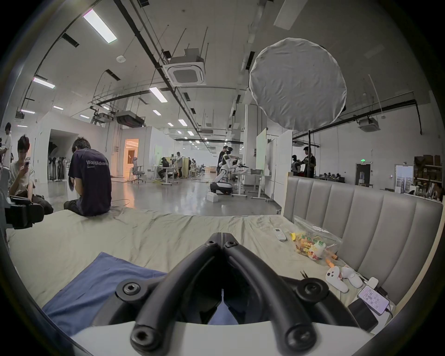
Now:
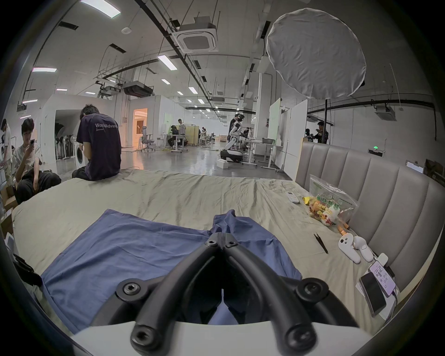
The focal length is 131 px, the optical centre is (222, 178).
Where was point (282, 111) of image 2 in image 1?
[268, 141]
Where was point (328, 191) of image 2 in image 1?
[311, 230]
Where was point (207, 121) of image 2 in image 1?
[197, 152]
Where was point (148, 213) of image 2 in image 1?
[140, 258]
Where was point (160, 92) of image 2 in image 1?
[151, 123]
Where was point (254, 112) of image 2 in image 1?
[241, 142]
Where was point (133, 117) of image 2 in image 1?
[125, 146]
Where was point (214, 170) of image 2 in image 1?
[205, 203]
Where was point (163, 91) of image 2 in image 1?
[154, 122]
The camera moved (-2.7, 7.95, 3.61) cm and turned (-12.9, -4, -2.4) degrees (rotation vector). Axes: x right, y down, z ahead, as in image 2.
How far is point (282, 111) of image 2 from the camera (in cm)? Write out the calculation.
In image 1: (268, 141)
Lens distortion: too large to triangulate
Depth ≈ 360.4 cm
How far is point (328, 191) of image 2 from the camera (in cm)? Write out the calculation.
In image 1: (311, 230)
Lens distortion: too large to triangulate
Depth ≈ 40.6 cm
